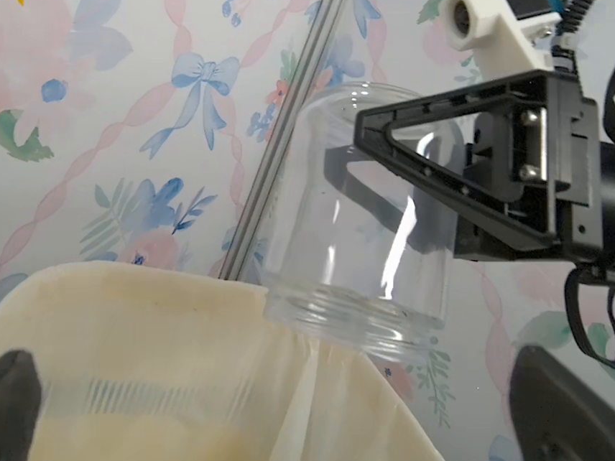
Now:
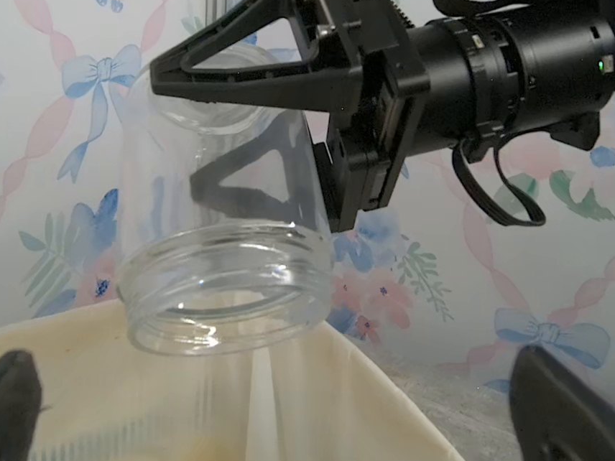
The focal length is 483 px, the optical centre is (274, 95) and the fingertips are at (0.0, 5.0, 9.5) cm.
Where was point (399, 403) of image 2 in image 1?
out of view
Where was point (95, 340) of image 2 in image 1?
[179, 305]
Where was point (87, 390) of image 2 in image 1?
[157, 345]
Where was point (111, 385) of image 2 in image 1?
[176, 350]
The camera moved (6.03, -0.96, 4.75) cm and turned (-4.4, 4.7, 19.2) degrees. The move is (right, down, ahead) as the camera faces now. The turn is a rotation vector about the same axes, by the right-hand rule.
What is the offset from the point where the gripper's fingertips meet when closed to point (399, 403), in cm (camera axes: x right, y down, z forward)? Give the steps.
Match in image 1: out of view, so can't triangulate
Depth ≈ 24.2 cm
Right of the camera ≈ 6.3 cm
Down from the camera ≈ 14.5 cm
From the fingertips = (right, down, depth) − fingertips = (6.3, 14.5, 24.2) − (0.0, 5.0, 9.5) = (6.3, 9.5, 14.7) cm
If I closed now, would that point be between the fingertips? no
